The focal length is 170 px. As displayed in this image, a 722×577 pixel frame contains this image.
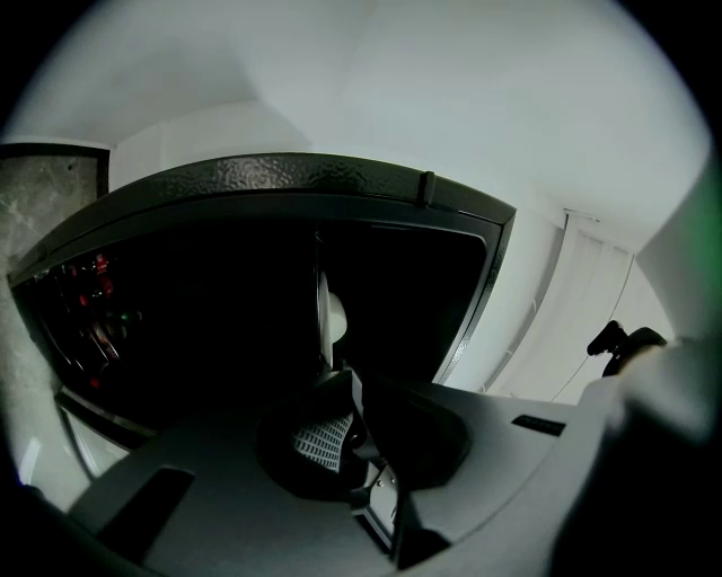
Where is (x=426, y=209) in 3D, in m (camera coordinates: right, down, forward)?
(0.039, -0.047, 0.092)

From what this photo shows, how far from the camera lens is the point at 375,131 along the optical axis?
40.4 centimetres

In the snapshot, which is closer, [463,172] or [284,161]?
[284,161]

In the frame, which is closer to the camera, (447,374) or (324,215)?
(324,215)

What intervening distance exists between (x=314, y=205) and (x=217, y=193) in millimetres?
49

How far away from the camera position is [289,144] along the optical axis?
0.368 metres

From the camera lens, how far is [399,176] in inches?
3.19

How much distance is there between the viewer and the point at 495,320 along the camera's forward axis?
3.389ft

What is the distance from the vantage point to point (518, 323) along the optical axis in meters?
1.197

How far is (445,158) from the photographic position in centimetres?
48.7

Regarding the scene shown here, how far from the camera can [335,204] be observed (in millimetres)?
81

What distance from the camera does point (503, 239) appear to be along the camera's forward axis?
4.69 inches

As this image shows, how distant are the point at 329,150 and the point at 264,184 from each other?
48.5 cm

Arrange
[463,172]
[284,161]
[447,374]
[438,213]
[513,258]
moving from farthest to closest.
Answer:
[513,258], [463,172], [447,374], [438,213], [284,161]

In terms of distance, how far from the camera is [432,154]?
1.556 ft

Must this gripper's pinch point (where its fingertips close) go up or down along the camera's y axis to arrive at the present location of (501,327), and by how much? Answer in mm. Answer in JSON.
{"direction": "down", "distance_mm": 256}

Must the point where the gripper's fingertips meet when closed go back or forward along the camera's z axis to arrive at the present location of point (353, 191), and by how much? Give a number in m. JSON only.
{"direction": "back", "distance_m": 0.031}

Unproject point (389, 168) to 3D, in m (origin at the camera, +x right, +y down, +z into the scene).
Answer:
(0.015, -0.063, 0.078)

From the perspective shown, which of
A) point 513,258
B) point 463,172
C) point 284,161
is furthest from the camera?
point 513,258

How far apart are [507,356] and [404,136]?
2024 mm

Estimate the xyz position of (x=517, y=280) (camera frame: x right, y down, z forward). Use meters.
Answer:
(1.051, -0.054, 0.914)

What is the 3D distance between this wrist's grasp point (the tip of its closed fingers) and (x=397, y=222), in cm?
9.6

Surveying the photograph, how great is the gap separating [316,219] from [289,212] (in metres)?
0.016

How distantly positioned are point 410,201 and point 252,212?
0.285ft

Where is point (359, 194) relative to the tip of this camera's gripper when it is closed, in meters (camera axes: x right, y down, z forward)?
(-0.009, -0.101, -0.029)

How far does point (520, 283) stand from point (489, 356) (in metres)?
0.726

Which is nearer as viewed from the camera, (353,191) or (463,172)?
(353,191)
